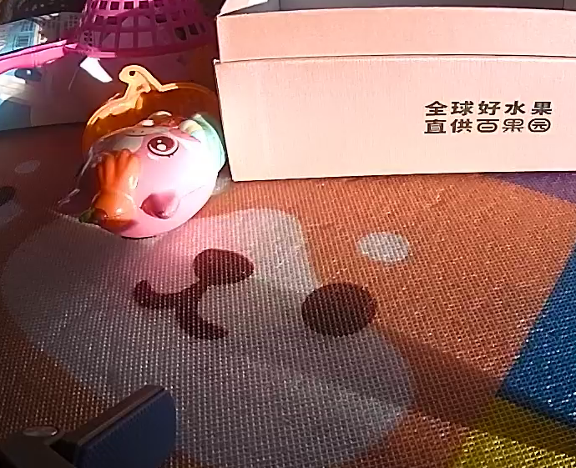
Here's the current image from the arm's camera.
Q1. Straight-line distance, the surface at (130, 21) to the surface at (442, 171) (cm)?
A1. About 15.4 cm.

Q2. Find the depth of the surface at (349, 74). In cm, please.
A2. 21.8 cm from the camera.

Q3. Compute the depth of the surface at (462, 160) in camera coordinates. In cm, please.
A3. Close to 23.5 cm.

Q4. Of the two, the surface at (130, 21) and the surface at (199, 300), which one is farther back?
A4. The surface at (130, 21) is further away.

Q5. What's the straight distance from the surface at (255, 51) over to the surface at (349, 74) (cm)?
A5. About 3.5 cm, straight-line.

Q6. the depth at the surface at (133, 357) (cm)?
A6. Somewhere near 17.7 cm.

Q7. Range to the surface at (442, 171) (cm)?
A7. Approximately 23.7 cm.

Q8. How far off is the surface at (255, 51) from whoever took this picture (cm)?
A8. About 21.6 cm.

